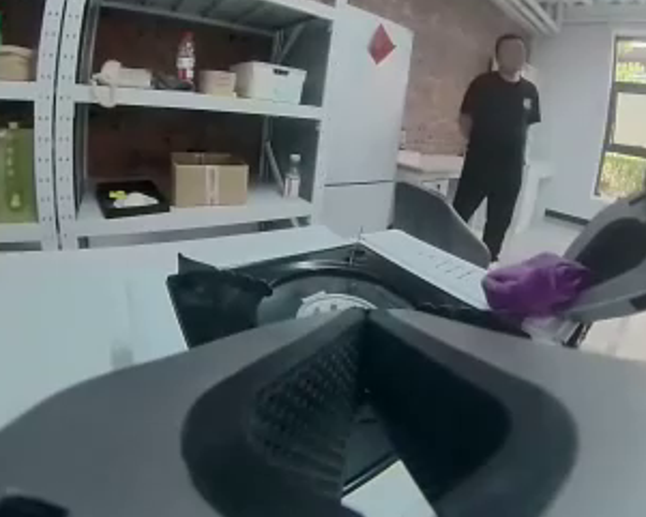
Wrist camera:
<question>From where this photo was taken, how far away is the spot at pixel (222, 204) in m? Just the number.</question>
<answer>1.24</answer>
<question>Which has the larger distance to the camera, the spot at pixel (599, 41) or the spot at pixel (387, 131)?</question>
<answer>spot at pixel (599, 41)</answer>
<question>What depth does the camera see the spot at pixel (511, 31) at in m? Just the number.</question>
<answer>2.92</answer>
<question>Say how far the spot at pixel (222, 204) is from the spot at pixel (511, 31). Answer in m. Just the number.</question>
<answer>4.08</answer>
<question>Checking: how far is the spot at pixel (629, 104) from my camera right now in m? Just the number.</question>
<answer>2.78</answer>
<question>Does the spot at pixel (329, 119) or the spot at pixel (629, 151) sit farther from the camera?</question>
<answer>spot at pixel (629, 151)</answer>
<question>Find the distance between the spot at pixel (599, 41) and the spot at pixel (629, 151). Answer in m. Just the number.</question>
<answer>1.52</answer>
